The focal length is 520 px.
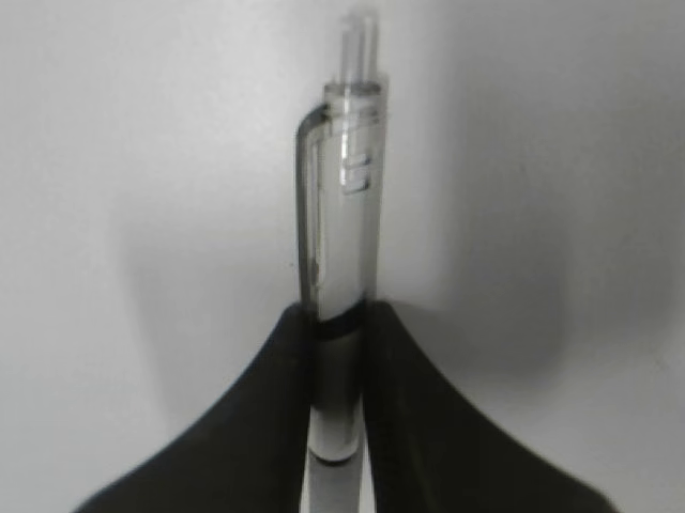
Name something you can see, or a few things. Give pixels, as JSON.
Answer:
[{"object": "clear pen", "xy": [343, 236]}]

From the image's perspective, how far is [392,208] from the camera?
0.102m

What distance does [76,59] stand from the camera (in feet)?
0.309

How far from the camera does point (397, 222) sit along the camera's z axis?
0.103 m

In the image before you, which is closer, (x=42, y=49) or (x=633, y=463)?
(x=42, y=49)

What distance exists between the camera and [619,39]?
88mm

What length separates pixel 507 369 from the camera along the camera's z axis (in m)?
0.114

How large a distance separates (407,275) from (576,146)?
0.040m

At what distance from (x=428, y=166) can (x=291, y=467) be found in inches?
2.23

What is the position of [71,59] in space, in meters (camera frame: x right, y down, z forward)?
(-0.049, -0.032, 0.094)

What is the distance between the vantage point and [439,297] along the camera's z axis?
109mm

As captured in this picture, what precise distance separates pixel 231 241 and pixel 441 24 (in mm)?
56

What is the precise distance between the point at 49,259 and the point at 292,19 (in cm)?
7.0

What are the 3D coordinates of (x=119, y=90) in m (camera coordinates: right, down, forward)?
(-0.041, -0.027, 0.096)

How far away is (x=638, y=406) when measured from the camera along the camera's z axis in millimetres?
116

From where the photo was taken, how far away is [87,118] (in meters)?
0.098

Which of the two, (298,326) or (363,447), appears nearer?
(298,326)
